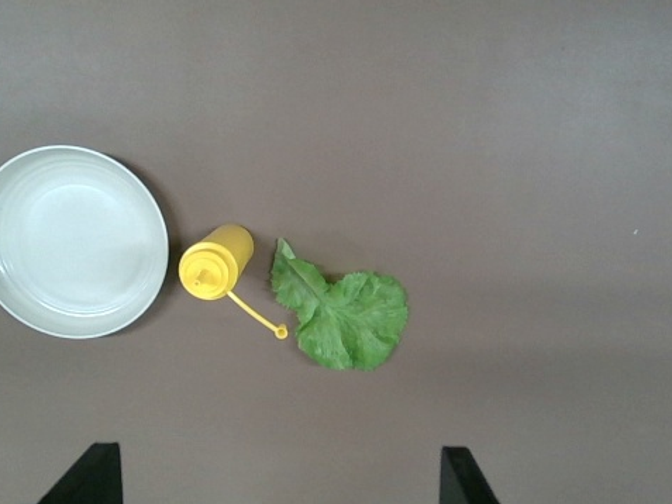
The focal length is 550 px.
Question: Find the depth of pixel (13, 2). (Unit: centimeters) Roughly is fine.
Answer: 52 centimeters

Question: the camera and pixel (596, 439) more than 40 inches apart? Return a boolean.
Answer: false

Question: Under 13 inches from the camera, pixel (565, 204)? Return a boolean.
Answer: false

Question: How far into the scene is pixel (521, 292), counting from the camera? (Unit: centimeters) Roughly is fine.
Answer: 59 centimeters

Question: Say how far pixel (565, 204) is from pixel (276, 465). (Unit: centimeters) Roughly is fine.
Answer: 43 centimeters

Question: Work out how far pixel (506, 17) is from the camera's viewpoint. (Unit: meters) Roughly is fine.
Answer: 0.54 meters

